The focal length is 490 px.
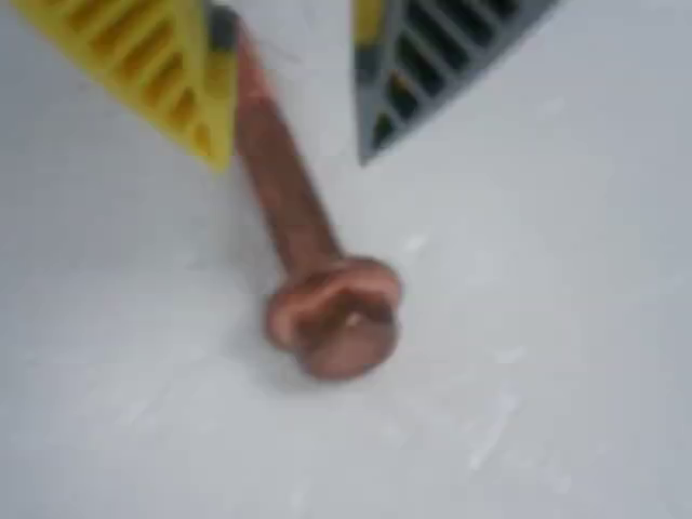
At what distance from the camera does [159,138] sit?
0.147 meters

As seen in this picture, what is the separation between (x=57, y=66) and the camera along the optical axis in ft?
0.450
